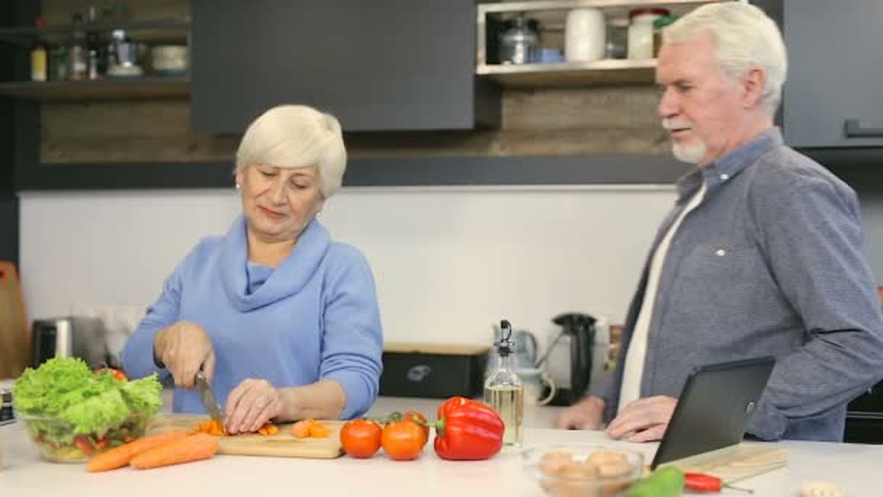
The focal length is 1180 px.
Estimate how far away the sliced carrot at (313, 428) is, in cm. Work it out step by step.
Opposite edges: (290, 429), (330, 429)
Actual size ≈ 6.5 cm
Size in the image = 330 - 290 = 40 px
Depth = focal length * actual size / size in the image = 1180 * 6.5 / 40 = 191.8 cm
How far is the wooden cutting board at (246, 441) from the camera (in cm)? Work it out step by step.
Opposite edges: (148, 431), (340, 440)
Actual size ≈ 30.7 cm
Size in the image = sqrt((340 - 148)^2 + (440 - 431)^2) = 192 px
Depth = focal length * actual size / size in the image = 1180 * 30.7 / 192 = 188.7 cm
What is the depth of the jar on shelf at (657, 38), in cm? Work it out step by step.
Opposite edges: (674, 16), (653, 57)
Actual size ≈ 12.9 cm
Size in the image = sqrt((674 - 653)^2 + (57 - 16)^2) = 46 px
Depth = focal length * actual size / size in the image = 1180 * 12.9 / 46 = 330.9 cm
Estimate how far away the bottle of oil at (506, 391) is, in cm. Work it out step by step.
Opposite edges: (505, 319), (505, 445)
Actual size ≈ 20.8 cm
Size in the image = 445 - 319 = 126 px
Depth = focal length * actual size / size in the image = 1180 * 20.8 / 126 = 194.8 cm
